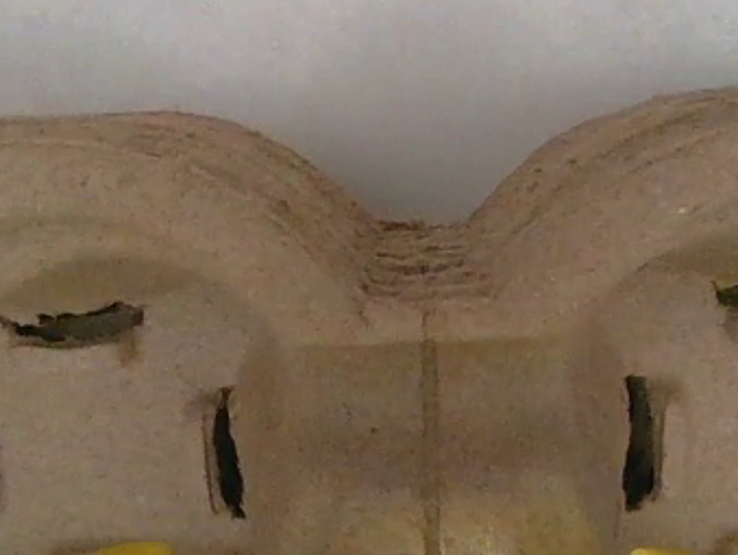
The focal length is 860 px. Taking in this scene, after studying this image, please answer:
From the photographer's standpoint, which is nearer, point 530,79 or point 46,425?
point 46,425

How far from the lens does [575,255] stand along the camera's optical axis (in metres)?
0.083

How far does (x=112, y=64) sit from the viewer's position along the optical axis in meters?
0.162

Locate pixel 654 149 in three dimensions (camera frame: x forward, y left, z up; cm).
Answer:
(8.4, -2.8, 1.3)

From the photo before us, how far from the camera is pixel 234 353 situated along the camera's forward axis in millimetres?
130

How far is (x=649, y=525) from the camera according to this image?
0.134 metres

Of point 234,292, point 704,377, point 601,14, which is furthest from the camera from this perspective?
point 601,14

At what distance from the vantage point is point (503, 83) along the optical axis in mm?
158

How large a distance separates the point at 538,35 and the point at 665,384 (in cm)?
6.8

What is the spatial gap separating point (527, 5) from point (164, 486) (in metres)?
0.104

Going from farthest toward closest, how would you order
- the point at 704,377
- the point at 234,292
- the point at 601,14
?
the point at 601,14
the point at 704,377
the point at 234,292

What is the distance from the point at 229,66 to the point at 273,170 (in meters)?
0.068

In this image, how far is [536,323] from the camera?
0.086 meters

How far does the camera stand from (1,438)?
0.441 ft

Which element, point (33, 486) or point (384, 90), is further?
point (384, 90)

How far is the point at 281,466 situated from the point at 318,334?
0.018 m

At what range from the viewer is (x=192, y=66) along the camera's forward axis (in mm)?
161

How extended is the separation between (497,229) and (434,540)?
3.6cm

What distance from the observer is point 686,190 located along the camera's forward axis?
3.15 inches

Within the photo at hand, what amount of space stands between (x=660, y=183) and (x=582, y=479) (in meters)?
0.035

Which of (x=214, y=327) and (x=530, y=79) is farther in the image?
(x=530, y=79)

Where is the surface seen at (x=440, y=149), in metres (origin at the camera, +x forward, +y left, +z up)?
(0.161, -0.014, 0.024)

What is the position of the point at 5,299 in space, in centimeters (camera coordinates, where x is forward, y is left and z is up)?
(9.4, 4.0, -0.2)
